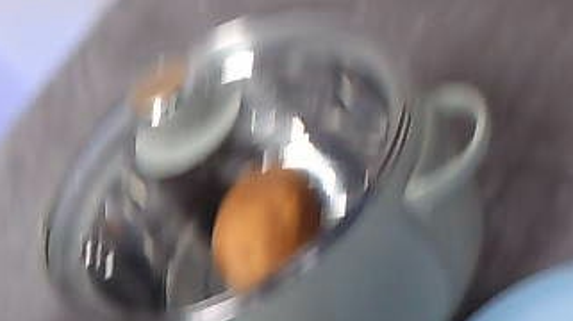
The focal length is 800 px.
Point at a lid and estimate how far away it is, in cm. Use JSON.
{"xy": [281, 91], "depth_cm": 51.6}
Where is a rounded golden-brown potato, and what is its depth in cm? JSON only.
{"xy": [268, 216], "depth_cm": 46.6}
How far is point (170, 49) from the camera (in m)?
0.872
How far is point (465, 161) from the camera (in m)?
0.388
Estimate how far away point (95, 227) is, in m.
0.500
